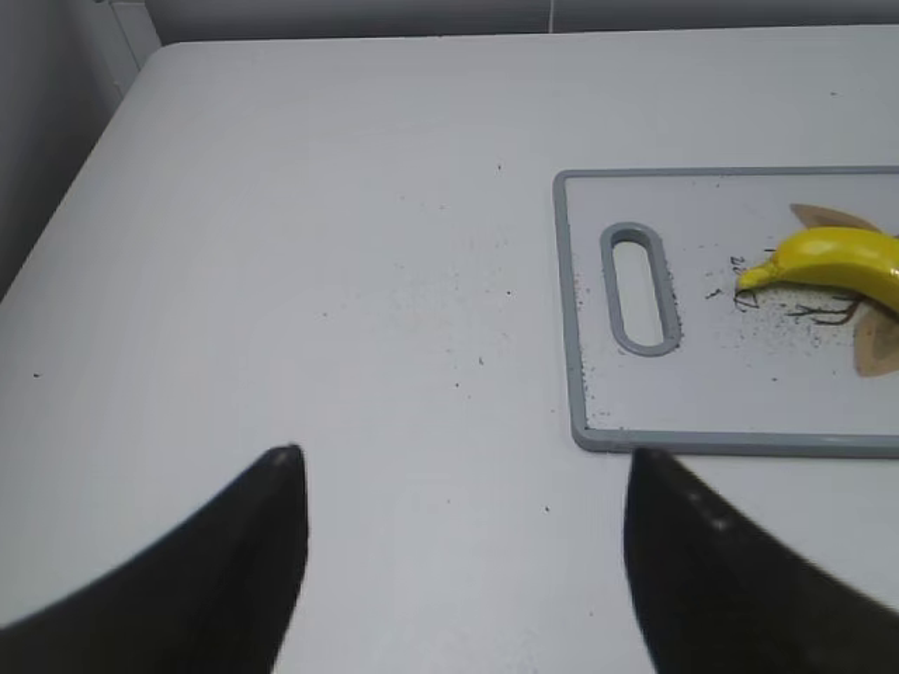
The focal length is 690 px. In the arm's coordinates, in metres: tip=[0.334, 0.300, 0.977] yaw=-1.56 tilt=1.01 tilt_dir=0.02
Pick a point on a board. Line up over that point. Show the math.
Board: at (701, 438)
Going straight down, the gripper lands: below the image
Offset right in the image ~ 0.126 m
Offset up in the image ~ 0.125 m
Image right, in the arm's axes = (cos(yaw), sin(yaw)) = (cos(-1.56), sin(-1.56)) = (0.011, -1.000)
Image up, in the arm's axes = (-sin(yaw), cos(yaw)) = (1.000, 0.011)
Move = offset right * image right + offset up * image up = 0.126 * (0.011, -1.000) + 0.125 * (1.000, 0.011) = (0.126, -0.125) m
New position = tip + move = (0.334, 0.300) + (0.126, -0.125) = (0.460, 0.175) m
Distance to move = sqrt(0.126**2 + (-0.125)**2) = 0.177 m
Lined up to begin with (within 0.02 m)? 0.177 >= 0.02, so no
